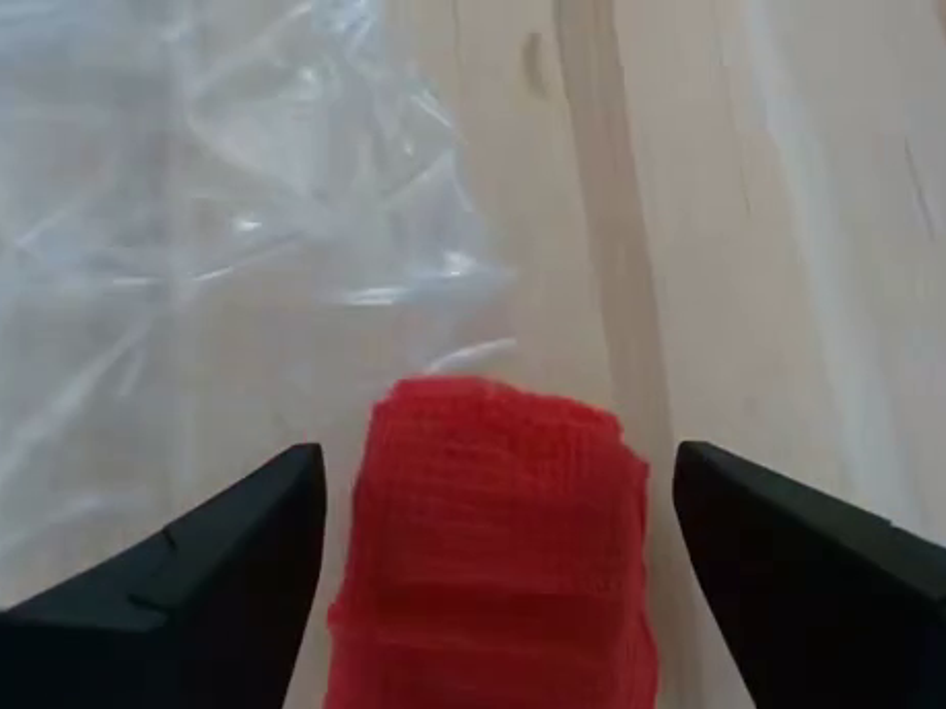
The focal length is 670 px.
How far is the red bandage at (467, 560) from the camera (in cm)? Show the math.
Physical span ~ 4.6 cm
Opposite edges: (349, 560), (642, 560)
Span in pixels = 642 - 349 = 293 px
Depth = focal length * physical span / span in pixels = 670 * 4.6 / 293 = 10.5 cm
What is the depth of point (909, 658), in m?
0.060
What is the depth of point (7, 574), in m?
0.139
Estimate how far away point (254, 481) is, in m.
0.088
